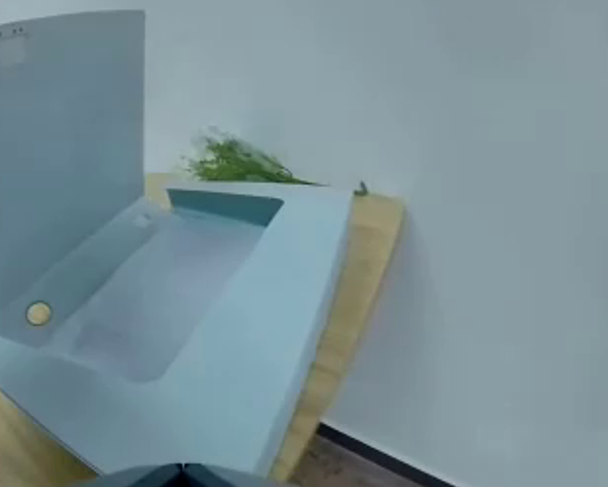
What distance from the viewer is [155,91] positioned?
19.70 inches

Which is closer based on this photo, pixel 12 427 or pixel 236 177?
pixel 12 427

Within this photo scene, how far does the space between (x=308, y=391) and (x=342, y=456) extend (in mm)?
803

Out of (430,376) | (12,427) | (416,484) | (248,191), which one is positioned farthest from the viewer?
(416,484)

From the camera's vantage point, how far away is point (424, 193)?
439mm

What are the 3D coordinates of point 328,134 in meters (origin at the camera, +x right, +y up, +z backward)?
(0.039, 0.154, -0.449)

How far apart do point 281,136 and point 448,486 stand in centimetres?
94.5

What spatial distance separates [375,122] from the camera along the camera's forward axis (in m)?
0.421

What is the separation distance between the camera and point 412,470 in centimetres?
71.4

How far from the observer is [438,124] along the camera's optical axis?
0.393 m

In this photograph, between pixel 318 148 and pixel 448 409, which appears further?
pixel 448 409

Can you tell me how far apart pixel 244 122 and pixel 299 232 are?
31.2 cm

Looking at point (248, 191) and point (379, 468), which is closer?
point (248, 191)

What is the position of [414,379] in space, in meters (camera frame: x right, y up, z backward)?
(0.241, -0.261, -0.591)

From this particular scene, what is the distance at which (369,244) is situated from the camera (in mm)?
350

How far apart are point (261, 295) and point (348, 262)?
0.155m

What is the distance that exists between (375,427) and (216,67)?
84.9 centimetres

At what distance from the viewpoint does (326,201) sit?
0.990ft

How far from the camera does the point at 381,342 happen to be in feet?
1.921

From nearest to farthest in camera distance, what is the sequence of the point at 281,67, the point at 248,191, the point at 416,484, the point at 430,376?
the point at 248,191 → the point at 281,67 → the point at 430,376 → the point at 416,484

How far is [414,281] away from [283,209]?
31.0cm

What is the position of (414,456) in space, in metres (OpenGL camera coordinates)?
(0.340, -0.531, -0.698)

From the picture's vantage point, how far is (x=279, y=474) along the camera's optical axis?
5.61 inches
